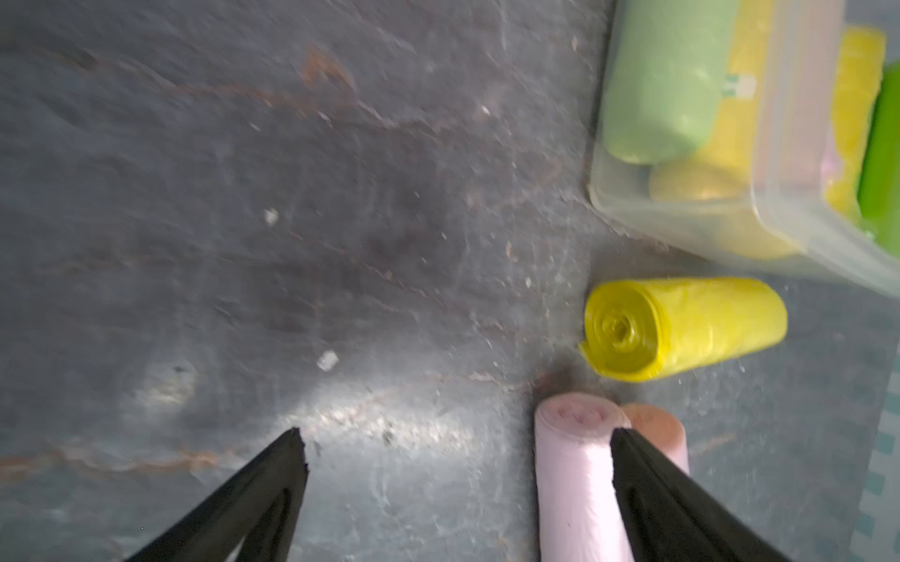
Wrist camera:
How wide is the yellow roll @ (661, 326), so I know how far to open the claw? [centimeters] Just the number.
4.6
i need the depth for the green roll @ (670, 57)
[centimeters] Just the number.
14.2
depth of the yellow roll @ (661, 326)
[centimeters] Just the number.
15.2
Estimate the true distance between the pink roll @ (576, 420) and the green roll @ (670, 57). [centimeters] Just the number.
16.6
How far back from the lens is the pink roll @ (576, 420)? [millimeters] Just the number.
158
